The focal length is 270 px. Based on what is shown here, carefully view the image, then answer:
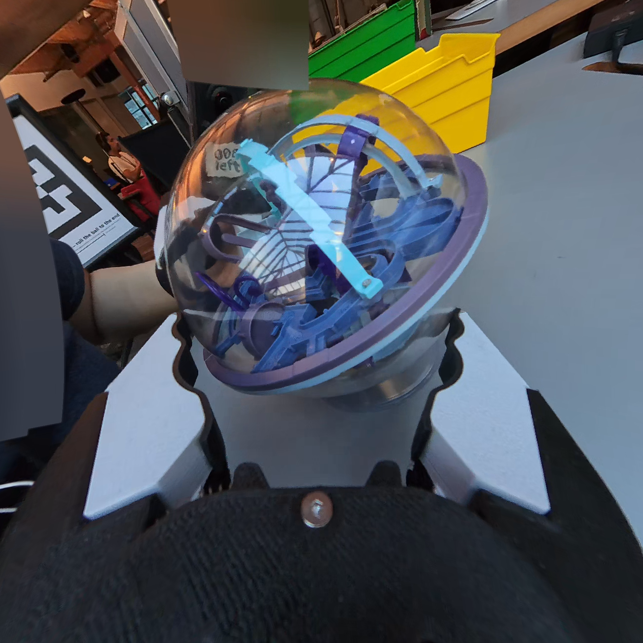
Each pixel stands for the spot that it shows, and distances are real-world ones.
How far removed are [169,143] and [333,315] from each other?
145.3 cm

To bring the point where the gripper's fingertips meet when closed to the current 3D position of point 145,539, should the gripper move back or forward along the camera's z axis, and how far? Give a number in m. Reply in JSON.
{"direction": "back", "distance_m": 0.107}

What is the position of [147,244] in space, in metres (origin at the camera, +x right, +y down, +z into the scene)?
(-1.329, -0.584, 2.060)

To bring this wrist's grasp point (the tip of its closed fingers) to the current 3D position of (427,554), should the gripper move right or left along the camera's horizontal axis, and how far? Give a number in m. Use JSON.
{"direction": "right", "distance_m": 0.019}

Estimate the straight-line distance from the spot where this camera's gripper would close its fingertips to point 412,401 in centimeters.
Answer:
9.2

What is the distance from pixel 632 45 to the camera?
363mm

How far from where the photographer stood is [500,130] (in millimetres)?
361

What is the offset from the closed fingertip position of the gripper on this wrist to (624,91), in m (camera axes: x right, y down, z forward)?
(0.339, -0.244, 0.148)

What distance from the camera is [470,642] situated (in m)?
0.04

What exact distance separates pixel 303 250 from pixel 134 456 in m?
0.07

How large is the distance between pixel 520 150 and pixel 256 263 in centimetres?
37.3

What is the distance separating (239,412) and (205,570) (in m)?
0.20

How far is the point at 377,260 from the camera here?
0.09 m

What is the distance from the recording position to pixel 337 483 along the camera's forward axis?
0.530 ft

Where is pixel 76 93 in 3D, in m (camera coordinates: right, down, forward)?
(-4.159, -3.880, 4.587)

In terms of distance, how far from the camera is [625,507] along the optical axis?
0.11 m

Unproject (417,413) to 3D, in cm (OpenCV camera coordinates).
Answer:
(6.0, 5.8, 16.9)

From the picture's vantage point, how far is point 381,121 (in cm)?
10.1

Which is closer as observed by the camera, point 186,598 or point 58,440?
point 186,598

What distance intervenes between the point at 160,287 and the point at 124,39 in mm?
655

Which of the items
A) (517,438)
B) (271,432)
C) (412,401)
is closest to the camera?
(517,438)

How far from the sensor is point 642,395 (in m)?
0.13

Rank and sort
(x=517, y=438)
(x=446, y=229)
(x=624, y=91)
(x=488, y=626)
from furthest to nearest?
(x=624, y=91) > (x=446, y=229) > (x=517, y=438) > (x=488, y=626)

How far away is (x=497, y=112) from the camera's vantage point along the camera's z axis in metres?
0.40

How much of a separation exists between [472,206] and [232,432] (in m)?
0.22

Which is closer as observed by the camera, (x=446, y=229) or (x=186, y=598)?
(x=186, y=598)

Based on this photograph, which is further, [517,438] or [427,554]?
[517,438]
